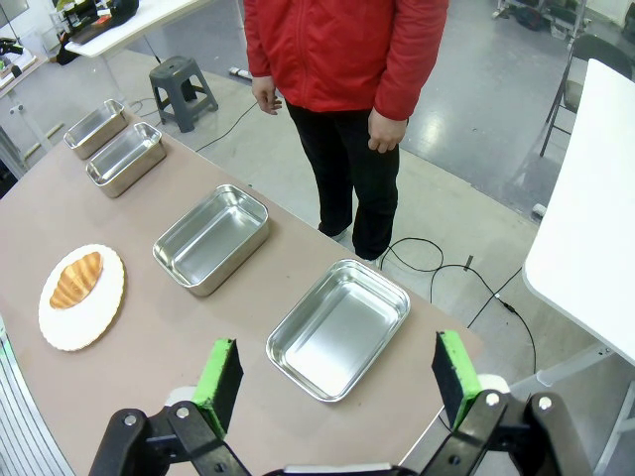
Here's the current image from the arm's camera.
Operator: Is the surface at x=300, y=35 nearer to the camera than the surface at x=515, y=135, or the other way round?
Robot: surface at x=300, y=35
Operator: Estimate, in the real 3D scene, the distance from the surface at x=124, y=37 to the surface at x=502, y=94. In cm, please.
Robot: 238
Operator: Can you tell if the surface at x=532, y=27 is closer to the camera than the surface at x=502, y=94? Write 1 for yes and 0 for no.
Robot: 0
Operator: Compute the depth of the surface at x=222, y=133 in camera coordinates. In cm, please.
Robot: 218
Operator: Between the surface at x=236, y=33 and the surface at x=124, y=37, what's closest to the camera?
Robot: surface at x=124, y=37
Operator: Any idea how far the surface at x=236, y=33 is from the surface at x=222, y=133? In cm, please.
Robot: 166
